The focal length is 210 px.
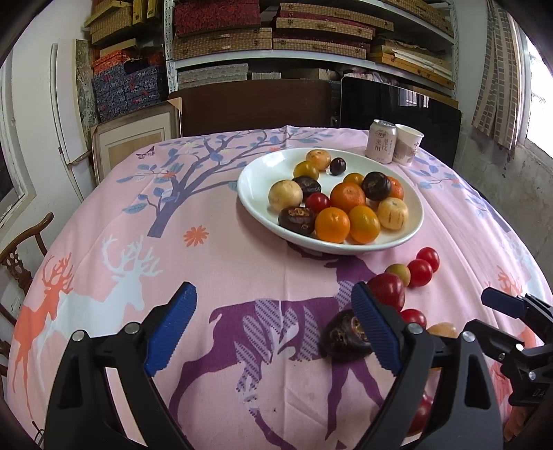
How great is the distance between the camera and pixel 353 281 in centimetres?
19.4

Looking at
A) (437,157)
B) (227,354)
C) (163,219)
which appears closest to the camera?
(227,354)

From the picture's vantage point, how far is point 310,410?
0.353 feet

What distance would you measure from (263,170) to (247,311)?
0.715 feet

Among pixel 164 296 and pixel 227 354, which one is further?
pixel 164 296

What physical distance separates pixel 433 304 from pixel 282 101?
44.44 inches

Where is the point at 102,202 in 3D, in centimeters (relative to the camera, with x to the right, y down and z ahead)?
(-31.2, -4.7, 29.4)

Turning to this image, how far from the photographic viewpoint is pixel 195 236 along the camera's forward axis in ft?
0.791

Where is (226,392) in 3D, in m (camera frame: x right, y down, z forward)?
(-0.034, 0.119, 0.118)

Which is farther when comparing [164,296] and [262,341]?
[164,296]

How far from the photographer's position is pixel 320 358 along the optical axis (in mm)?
140

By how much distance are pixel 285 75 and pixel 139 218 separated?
120.7cm

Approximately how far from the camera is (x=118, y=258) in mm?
207

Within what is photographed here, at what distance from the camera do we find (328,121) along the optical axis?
106.6cm

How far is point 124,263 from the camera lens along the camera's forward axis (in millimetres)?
205

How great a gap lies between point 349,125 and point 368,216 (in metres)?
1.017

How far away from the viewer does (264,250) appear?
0.225 meters
